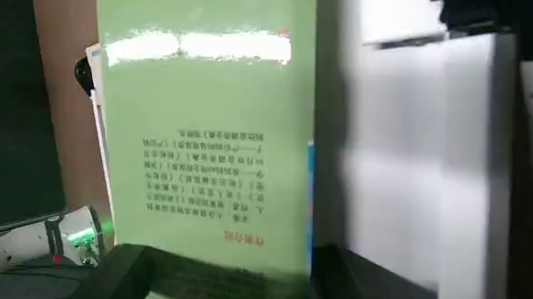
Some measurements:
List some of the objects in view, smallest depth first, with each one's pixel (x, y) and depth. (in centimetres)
1. black plastic part: [83, 72], 40.9 cm
2. black plastic part: [52, 225], 114.5 cm
3. black plastic part: [99, 232], 117.0 cm

